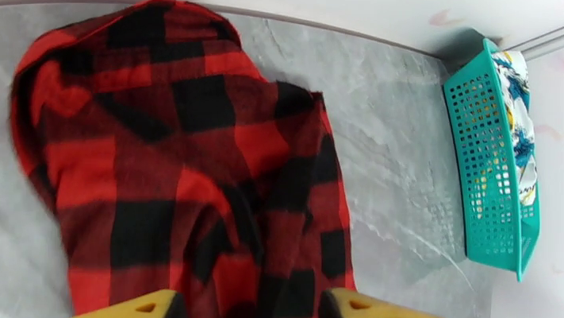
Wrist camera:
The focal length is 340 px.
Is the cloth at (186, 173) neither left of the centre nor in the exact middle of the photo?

No.

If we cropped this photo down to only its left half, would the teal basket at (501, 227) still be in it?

No.

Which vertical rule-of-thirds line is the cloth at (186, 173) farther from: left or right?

Right.

